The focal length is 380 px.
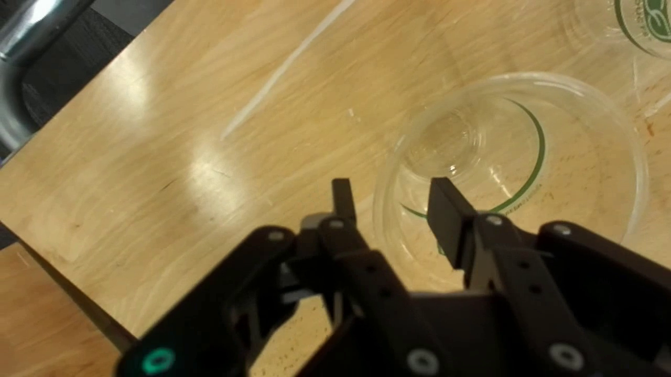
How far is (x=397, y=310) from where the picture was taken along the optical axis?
0.08 meters

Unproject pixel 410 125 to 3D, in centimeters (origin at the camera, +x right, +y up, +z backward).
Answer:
(4.4, 3.6, -23.4)

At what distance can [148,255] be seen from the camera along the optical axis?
10.64 inches

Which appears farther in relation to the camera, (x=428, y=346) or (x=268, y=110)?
(x=268, y=110)

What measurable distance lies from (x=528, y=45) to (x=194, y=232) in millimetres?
240

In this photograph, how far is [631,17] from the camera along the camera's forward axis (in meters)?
0.21

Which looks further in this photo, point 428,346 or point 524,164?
point 524,164

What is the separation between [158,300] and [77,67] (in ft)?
3.62

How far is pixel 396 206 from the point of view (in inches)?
9.98

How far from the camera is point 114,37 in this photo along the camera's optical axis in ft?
3.51

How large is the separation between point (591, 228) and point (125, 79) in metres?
0.31

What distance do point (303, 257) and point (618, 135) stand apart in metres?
0.22

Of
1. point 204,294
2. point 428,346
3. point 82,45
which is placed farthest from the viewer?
point 82,45

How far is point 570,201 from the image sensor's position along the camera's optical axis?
0.822ft

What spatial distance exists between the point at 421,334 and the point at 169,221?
0.748 feet

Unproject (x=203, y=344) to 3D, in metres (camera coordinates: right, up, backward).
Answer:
(-0.028, -0.033, -0.080)

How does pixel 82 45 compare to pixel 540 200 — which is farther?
pixel 82 45

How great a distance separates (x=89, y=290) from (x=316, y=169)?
0.19 metres

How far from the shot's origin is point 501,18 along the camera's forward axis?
21.2 centimetres

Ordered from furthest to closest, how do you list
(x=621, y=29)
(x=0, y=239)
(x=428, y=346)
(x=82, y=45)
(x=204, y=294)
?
(x=82, y=45) → (x=0, y=239) → (x=621, y=29) → (x=204, y=294) → (x=428, y=346)

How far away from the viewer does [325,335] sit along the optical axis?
29.3 centimetres

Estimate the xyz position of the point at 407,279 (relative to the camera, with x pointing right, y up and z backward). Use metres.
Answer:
(0.049, -0.068, -0.274)

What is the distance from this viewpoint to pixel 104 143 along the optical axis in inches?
9.51
